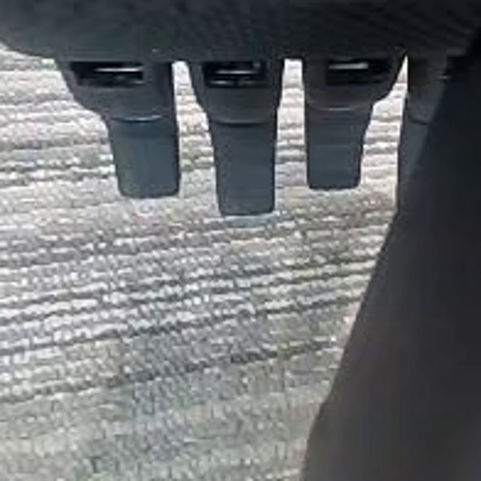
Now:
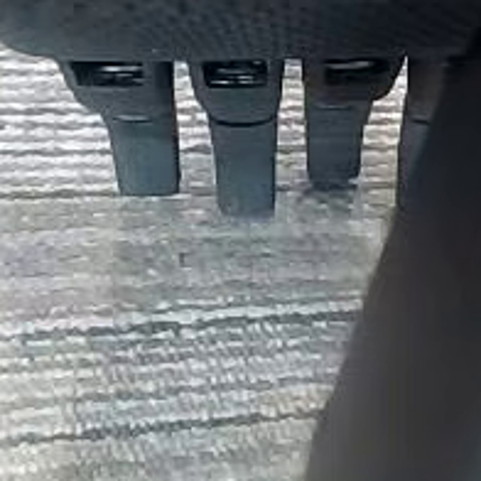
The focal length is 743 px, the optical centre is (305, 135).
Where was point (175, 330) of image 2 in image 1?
out of view
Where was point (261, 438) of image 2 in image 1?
out of view
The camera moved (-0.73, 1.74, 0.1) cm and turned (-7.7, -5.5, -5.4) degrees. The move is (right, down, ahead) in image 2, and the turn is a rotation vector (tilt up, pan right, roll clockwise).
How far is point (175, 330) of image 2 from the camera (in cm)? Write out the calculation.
Same point in image 1: out of view, so can't triangulate
Estimated depth ≈ 18.2 cm
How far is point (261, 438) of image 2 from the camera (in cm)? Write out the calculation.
Same point in image 1: out of view, so can't triangulate
Estimated depth ≈ 17.7 cm
